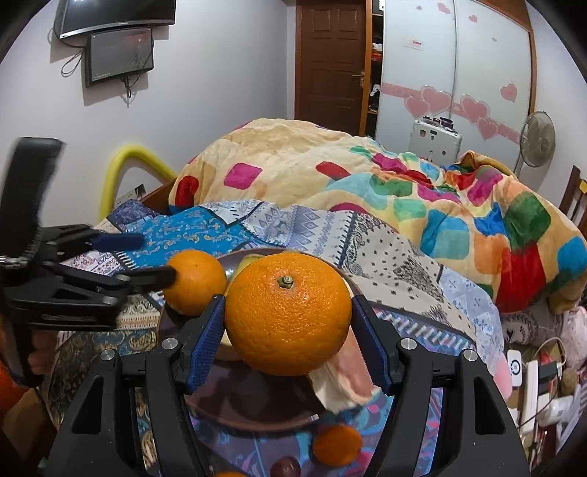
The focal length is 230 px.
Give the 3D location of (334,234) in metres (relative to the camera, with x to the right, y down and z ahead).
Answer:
(0.079, -0.015, 0.372)

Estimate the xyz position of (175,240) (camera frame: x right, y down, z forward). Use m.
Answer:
(-0.161, -0.004, 0.300)

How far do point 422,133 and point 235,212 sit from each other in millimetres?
1448

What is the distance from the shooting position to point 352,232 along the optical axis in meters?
0.357

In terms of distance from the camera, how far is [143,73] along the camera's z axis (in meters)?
0.806

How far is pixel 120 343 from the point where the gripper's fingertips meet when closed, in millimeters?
189

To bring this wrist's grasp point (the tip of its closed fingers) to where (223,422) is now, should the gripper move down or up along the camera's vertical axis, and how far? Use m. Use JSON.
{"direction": "down", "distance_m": 0.082}

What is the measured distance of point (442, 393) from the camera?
133 mm

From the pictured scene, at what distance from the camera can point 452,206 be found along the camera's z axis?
1.447 ft

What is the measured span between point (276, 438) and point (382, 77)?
2087mm

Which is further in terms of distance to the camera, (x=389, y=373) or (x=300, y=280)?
(x=300, y=280)

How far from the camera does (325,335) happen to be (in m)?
0.086

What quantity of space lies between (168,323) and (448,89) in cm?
210.3

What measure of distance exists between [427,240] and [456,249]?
6.8cm

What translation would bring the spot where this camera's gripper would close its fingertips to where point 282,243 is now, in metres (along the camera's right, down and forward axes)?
(-0.010, -0.037, 0.289)

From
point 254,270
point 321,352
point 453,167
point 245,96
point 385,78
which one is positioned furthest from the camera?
point 245,96

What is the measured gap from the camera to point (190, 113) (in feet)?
4.151

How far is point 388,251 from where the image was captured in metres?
0.358

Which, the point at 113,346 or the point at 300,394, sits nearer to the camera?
the point at 300,394

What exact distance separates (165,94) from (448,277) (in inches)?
61.94

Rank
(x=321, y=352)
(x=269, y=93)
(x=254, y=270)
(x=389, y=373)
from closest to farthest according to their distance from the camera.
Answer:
(x=389, y=373) < (x=321, y=352) < (x=254, y=270) < (x=269, y=93)

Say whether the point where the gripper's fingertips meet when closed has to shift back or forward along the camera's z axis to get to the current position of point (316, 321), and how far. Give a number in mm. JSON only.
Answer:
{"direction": "back", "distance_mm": 43}

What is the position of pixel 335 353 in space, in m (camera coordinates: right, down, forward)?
(0.022, 0.050, 0.093)

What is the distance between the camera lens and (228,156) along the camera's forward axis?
62.9 cm

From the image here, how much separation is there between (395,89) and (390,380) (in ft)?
6.622

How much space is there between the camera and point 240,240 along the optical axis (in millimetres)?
306
